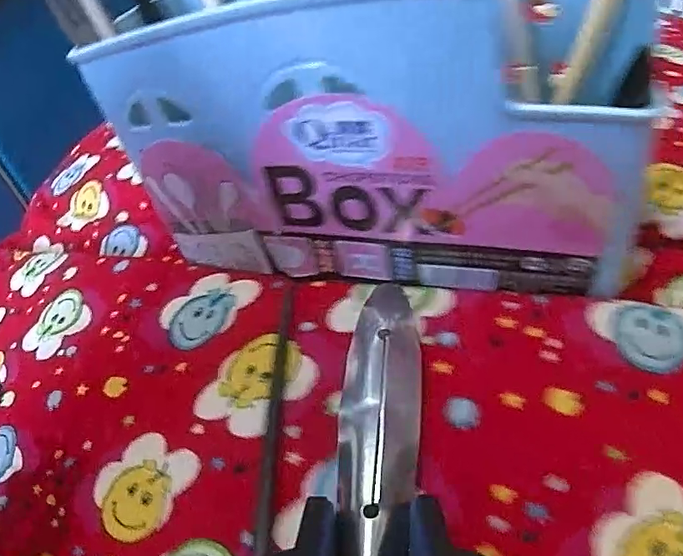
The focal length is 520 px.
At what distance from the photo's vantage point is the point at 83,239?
286mm

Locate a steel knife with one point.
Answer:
(380, 388)

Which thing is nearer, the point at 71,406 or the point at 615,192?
the point at 615,192

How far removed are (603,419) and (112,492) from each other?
0.158 metres

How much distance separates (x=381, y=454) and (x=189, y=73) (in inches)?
4.85

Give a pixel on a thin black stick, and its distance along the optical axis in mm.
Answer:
(275,405), 157 mm

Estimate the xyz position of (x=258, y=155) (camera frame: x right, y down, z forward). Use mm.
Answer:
(-26, -40, 159)

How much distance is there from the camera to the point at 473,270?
17.0 centimetres

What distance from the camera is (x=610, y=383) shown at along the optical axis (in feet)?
0.440

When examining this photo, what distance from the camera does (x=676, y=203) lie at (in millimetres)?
182

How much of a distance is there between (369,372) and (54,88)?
28.50 inches

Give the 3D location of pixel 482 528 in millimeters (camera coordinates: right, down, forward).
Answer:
(36, 63, 115)

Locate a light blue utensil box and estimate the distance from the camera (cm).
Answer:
(217, 79), 14.2 cm

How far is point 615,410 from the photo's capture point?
0.419 ft

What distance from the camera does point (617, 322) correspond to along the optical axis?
148 millimetres

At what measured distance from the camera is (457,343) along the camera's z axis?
6.20 inches

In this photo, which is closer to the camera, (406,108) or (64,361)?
(406,108)

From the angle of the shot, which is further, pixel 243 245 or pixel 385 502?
pixel 243 245

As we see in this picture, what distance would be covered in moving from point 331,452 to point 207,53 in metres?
0.122

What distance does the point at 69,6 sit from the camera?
6.00 inches
